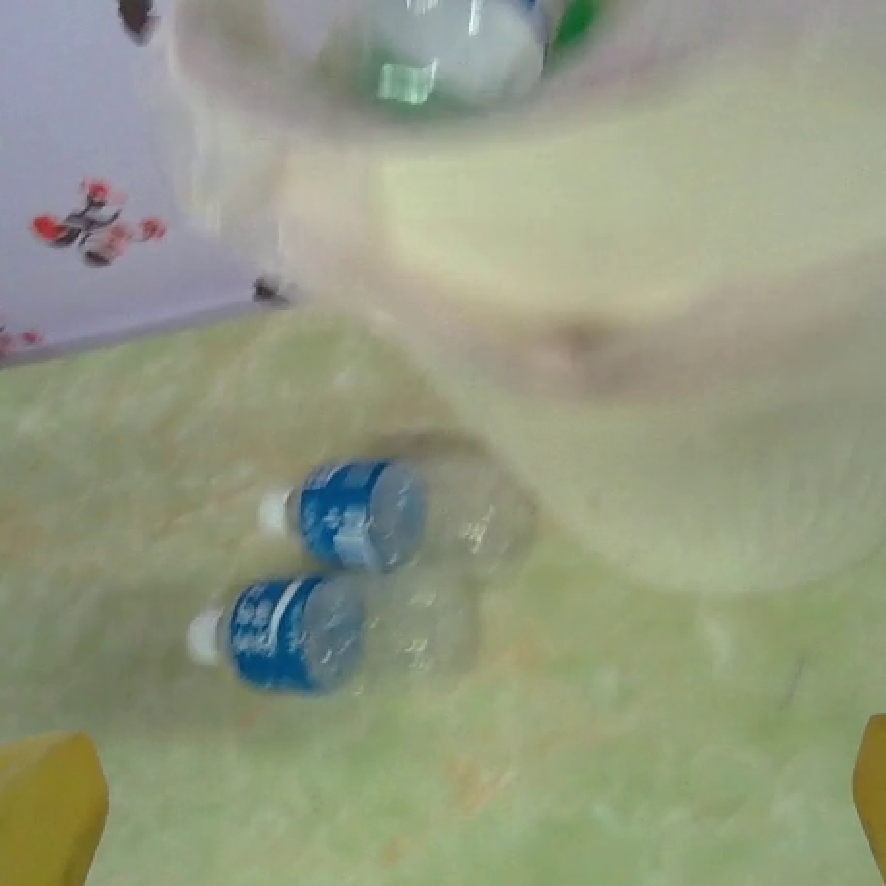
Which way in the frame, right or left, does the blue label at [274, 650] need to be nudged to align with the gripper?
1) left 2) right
2)

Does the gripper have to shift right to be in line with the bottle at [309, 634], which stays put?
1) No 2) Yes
1)

